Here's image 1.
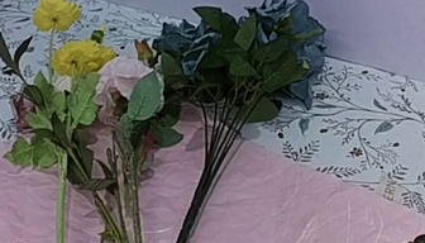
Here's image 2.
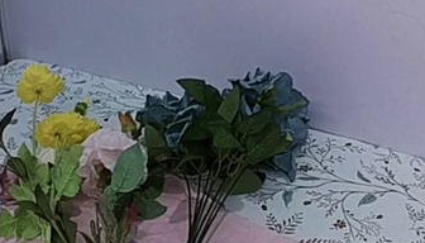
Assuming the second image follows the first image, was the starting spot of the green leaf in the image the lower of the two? no
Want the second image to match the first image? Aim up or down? down
